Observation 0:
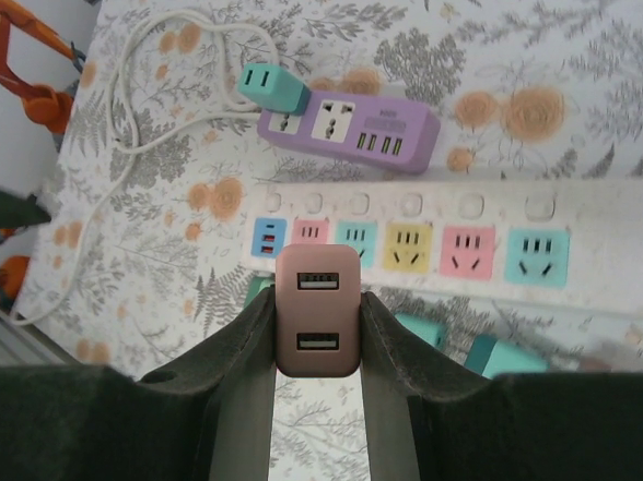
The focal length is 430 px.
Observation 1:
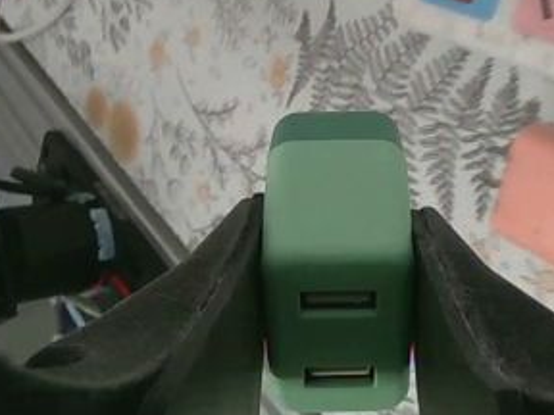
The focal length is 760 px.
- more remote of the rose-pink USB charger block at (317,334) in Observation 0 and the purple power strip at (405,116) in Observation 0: purple power strip
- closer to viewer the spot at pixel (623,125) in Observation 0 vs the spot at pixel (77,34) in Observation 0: spot at pixel (623,125) in Observation 0
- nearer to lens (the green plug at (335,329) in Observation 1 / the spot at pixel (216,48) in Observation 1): green plug at (335,329) in Observation 1
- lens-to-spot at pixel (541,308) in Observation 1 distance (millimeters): 89
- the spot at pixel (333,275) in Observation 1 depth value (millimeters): 120
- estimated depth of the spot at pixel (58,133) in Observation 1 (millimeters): 577
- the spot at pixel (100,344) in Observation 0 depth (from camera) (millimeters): 530
